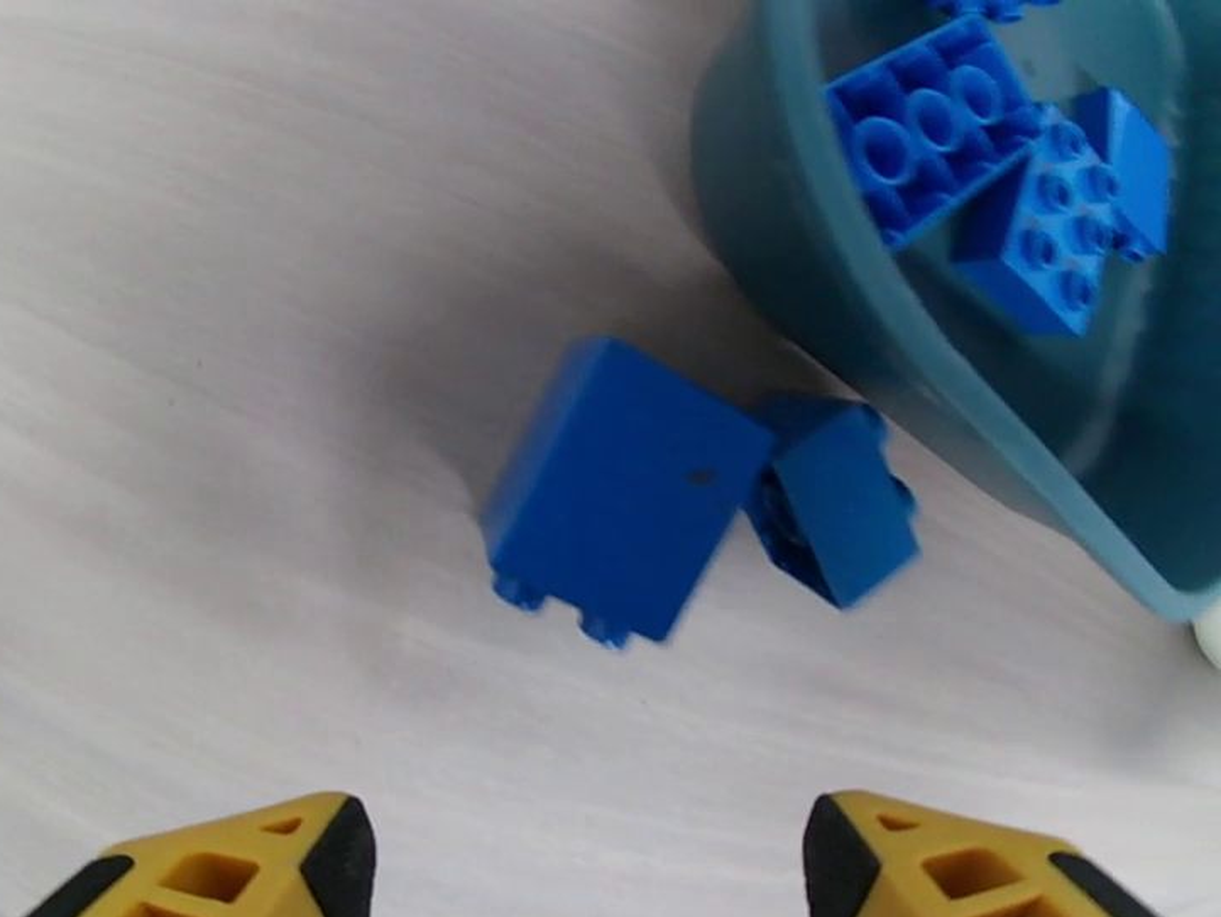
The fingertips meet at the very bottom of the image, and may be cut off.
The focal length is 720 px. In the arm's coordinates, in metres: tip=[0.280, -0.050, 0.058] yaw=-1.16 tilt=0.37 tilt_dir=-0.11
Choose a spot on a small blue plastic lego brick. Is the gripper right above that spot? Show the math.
Small blue plastic lego brick: pixel (936, 119)
Spot straight below the gripper: (522, 697)
Error right in the picture ≈ 0.077 m
Error up in the picture ≈ 0.120 m
Picture right, in the arm's axes = (cos(yaw), sin(yaw)) = (cos(-1.16), sin(-1.16)) = (0.399, -0.917)
Picture up, in the arm's axes = (-sin(yaw), cos(yaw)) = (0.917, 0.399)
Move = error right · picture right + error up · picture up = 0.077 · (0.399, -0.917) + 0.120 · (0.917, 0.399) = (0.141, -0.023) m
New position = tip + move = (0.280, -0.050) + (0.141, -0.023) = (0.421, -0.073) m
Distance to move = √(0.141² + (-0.023)²) = 0.143 m
Lined up (within 0.02 m)? 0.143 ≥ 0.02, so no
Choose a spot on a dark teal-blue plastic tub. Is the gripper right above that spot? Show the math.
Dark teal-blue plastic tub: pixel (1091, 433)
Spot straight below the gripper: (522, 697)
Error right in the picture ≈ 0.155 m
Error up in the picture ≈ 0.057 m
Picture right, in the arm's axes = (cos(yaw), sin(yaw)) = (cos(-1.16), sin(-1.16)) = (0.399, -0.917)
Picture up, in the arm's axes = (-sin(yaw), cos(yaw)) = (0.917, 0.399)
Move = error right · picture right + error up · picture up = 0.155 · (0.399, -0.917) + 0.057 · (0.917, 0.399) = (0.114, -0.119) m
New position = tip + move = (0.280, -0.050) + (0.114, -0.119) = (0.394, -0.169) m
Distance to move = √(0.114² + (-0.119)²) = 0.165 m
Lined up (within 0.02 m)? 0.165 ≥ 0.02, so no
